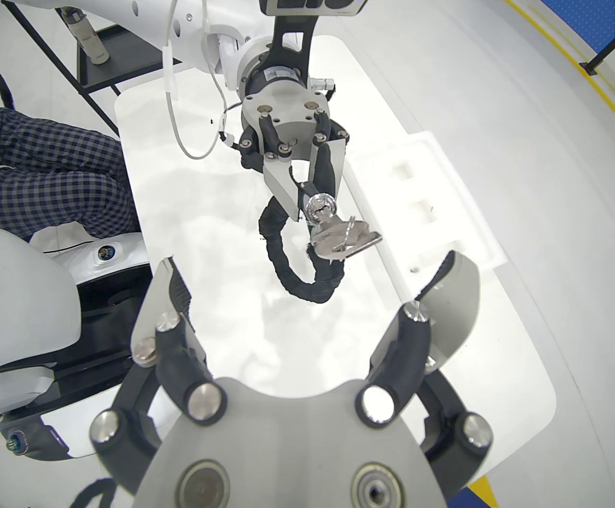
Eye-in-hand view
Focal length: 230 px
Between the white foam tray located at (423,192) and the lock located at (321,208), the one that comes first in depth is the lock.
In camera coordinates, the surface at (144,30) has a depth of 253 millimeters.
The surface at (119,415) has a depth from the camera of 61 millimeters.
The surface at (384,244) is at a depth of 415 millimeters.
